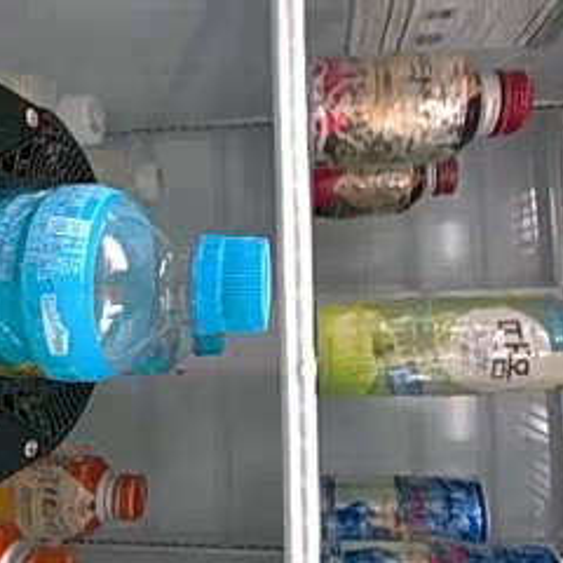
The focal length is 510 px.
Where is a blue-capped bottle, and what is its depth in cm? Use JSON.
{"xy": [31, 282], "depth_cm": 13.6}
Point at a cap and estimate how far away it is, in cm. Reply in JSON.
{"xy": [231, 270], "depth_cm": 15.7}
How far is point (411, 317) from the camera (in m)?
0.28
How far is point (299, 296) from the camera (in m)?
0.23
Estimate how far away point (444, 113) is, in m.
0.28
